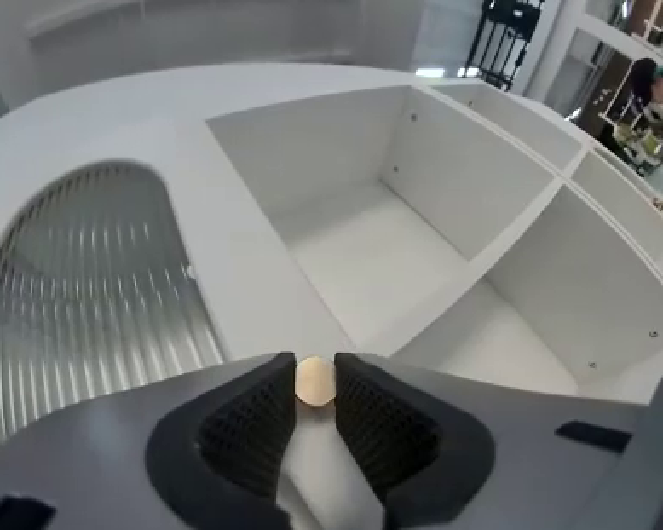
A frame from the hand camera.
How far is the point at <116, 55> from me, looking through this camera? Use a full sentence. From where the picture was taken, the point at <116, 55> is about 2.079 m away.
Determine whether the point at <525, 91> is positioned at a distance of less than 1 m from the camera. (Y/N) N
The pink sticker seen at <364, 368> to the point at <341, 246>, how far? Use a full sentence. I can't tell, because I don't see any pink sticker.
Where in the image do you see a small beige knob, and how far from the camera (in meters)? <314, 382>, 0.117 m
